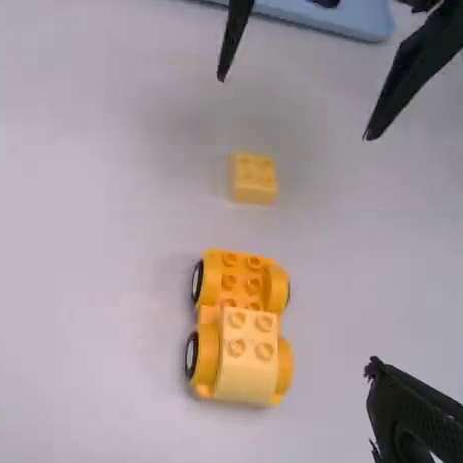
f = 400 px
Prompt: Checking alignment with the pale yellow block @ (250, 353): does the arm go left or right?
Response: right

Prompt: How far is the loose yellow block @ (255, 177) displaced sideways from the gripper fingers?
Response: right by 6.2 cm

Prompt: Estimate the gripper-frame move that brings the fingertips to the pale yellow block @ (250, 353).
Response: right by 4.0 cm, down by 7.5 cm, forward by 9.8 cm

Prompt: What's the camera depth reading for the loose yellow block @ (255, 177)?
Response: 30.9 cm

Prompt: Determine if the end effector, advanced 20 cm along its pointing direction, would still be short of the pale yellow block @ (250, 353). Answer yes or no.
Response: no

